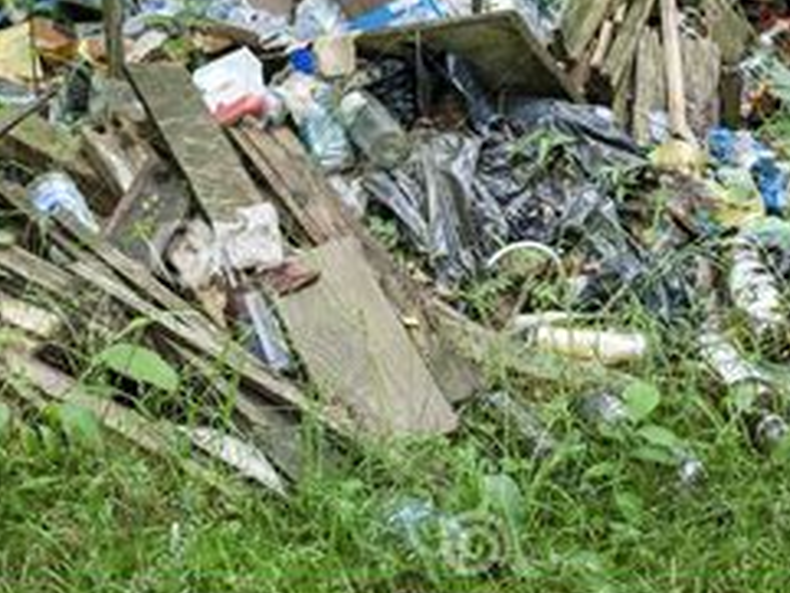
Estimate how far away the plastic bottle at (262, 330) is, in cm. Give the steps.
Opposite edges: (242, 288), (278, 373)
Actual size ≈ 26.0 cm
Apparent size = sqrt((278 - 242)^2 + (373 - 288)^2) = 92 px
Focal length ≈ 1600 px
Distance = focal length * actual size / apparent size = 1600 * 26.0 / 92 = 452.2 cm
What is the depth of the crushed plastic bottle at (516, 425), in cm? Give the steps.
Opposite edges: (491, 392), (552, 453)
Actual size ≈ 23.3 cm
Apparent size = sqrt((552 - 491)^2 + (453 - 392)^2) = 86 px
Distance = focal length * actual size / apparent size = 1600 * 23.3 / 86 = 433.5 cm
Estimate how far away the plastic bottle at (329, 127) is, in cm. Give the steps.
Opposite edges: (314, 87), (347, 168)
Actual size ≈ 29.2 cm
Apparent size = sqrt((347 - 314)^2 + (168 - 87)^2) = 87 px
Distance = focal length * actual size / apparent size = 1600 * 29.2 / 87 = 537.0 cm
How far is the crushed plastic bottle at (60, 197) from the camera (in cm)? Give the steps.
Opposite edges: (29, 195), (97, 219)
Actual size ≈ 21.7 cm
Apparent size = sqrt((97 - 29)^2 + (219 - 195)^2) = 72 px
Distance = focal length * actual size / apparent size = 1600 * 21.7 / 72 = 482.2 cm
